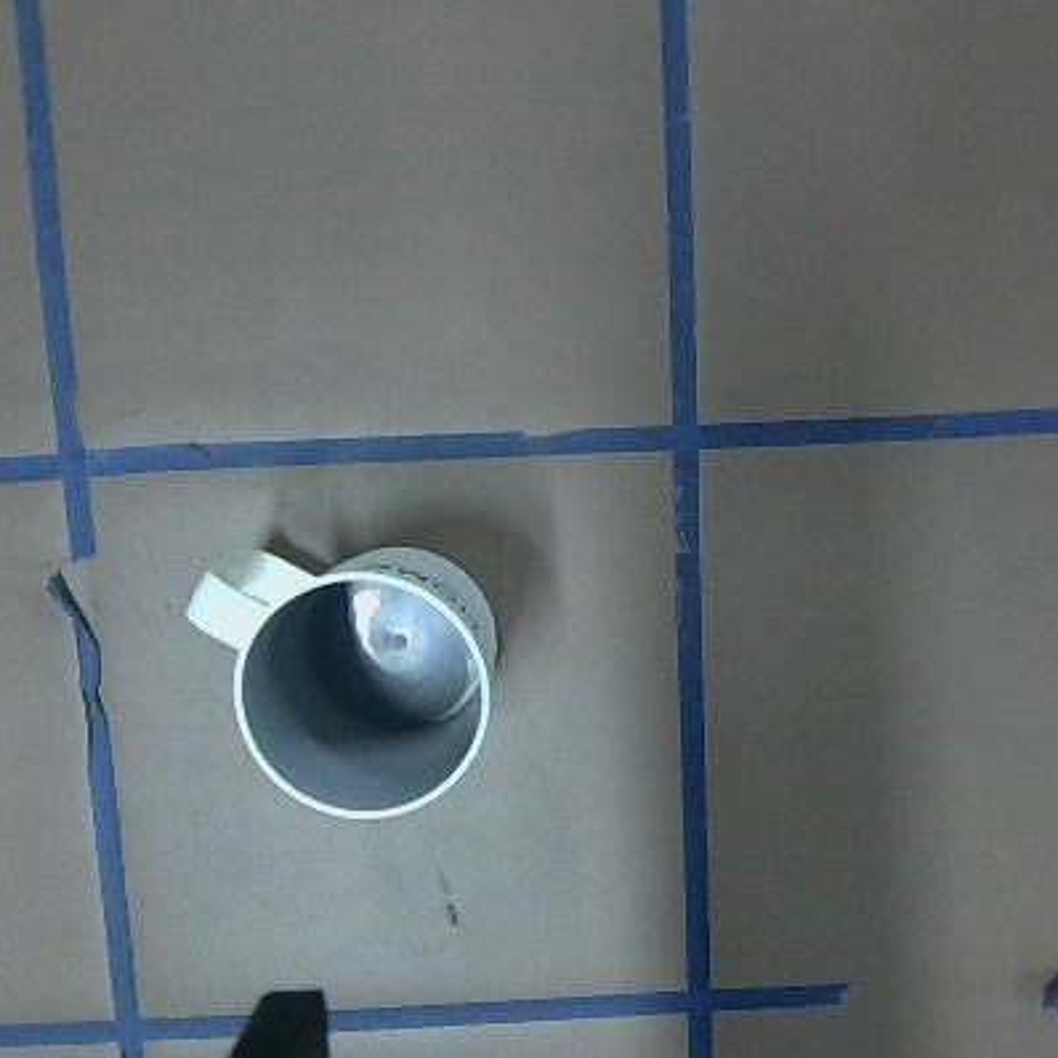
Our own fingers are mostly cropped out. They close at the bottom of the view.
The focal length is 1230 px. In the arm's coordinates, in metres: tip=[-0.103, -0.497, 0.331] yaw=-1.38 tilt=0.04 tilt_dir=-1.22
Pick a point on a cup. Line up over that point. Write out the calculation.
Cup: pixel (365, 655)
Going straight down, the gripper lands at: (605, 631)
Error right in the picture ≈ -0.097 m
Error up in the picture ≈ -0.009 m
Picture right, in the arm's axes = (cos(yaw), sin(yaw)) = (cos(-1.38), sin(-1.38)) = (0.190, -0.982)
Picture up, in the arm's axes = (-sin(yaw), cos(yaw)) = (0.982, 0.190)
Move = error right × picture right + error up × picture up = -0.097 × (0.190, -0.982) + (-0.009) × (0.982, 0.190) = (-0.027, 0.094) m
Goal = tip + move = (-0.103, -0.497) + (-0.027, 0.094) = (-0.130, -0.403) m
Distance to move = √((-0.027)² + 0.094²) = 0.098 m
Lined up to begin with (within 0.02 m)? 0.098 ≥ 0.02, so no
